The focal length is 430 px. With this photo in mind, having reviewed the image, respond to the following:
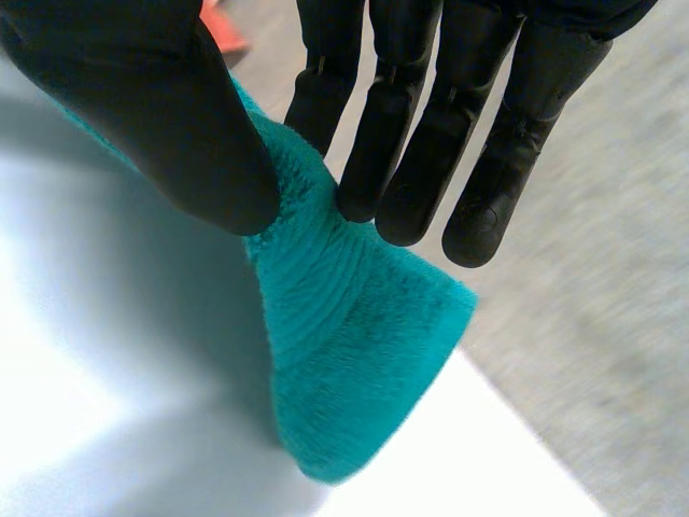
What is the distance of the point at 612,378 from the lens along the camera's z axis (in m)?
0.54

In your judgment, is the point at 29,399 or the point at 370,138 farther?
the point at 29,399

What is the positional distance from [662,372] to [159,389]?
56.9cm

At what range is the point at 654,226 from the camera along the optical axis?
517 millimetres

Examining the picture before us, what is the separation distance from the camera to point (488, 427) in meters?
0.50

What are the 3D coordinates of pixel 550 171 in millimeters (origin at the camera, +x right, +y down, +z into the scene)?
(286, -113, 574)

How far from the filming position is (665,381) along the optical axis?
51.1 cm

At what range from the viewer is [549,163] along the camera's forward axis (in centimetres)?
57.5

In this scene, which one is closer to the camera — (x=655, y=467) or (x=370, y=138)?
(x=370, y=138)

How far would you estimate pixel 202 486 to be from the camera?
22.1cm

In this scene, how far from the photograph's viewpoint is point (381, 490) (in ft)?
0.99

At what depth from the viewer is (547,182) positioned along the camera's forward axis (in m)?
0.58

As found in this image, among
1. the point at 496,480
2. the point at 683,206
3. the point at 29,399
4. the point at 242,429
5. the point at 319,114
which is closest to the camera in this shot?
the point at 319,114

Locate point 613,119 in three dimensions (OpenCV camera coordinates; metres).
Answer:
(0.349, -0.174, 0.539)

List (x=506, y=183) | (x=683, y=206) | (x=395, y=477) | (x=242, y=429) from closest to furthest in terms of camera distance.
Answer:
(x=506, y=183), (x=242, y=429), (x=395, y=477), (x=683, y=206)

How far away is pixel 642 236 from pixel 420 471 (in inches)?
16.12

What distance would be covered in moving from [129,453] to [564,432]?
0.56 m

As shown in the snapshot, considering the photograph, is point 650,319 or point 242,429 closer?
point 242,429

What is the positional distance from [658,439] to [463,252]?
58.1cm

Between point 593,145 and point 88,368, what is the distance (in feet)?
1.98

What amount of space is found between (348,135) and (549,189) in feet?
1.10

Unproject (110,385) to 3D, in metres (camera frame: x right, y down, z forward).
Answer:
(-0.125, 0.070, 0.228)

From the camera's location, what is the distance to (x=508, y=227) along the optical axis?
1.970ft
